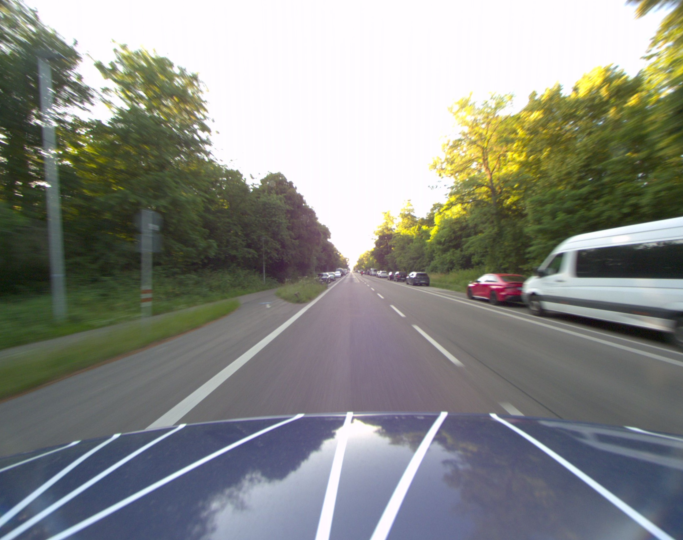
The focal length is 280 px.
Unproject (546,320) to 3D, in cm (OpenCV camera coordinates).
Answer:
(680, 168, 902)

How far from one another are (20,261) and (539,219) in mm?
30160

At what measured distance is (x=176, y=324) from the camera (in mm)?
8447

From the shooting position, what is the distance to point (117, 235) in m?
16.8

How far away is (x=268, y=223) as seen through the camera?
30334 millimetres

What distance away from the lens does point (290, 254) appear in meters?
33.9

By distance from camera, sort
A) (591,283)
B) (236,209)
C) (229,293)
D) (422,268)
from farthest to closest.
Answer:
(422,268) > (236,209) > (229,293) > (591,283)

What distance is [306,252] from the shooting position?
3730 centimetres

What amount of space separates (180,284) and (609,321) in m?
19.0

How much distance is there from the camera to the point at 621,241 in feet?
20.8

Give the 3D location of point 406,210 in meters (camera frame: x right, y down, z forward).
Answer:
(17.17, -15.70, 72.96)

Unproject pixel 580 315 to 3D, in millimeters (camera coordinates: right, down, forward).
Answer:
(6402, 1223, 7230)

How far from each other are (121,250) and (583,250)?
19.7m

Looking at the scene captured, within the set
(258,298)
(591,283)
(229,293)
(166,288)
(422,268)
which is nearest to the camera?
(591,283)

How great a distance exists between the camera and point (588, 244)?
7202mm

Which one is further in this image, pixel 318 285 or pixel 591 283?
pixel 318 285

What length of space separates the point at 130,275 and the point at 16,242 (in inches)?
205

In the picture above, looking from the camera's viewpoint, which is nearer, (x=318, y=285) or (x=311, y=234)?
(x=318, y=285)

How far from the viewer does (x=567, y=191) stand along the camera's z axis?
18.1m

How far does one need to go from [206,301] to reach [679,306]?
1848 cm

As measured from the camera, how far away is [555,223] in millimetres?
18368

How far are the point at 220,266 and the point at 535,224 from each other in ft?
90.5

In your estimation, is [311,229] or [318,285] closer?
[318,285]
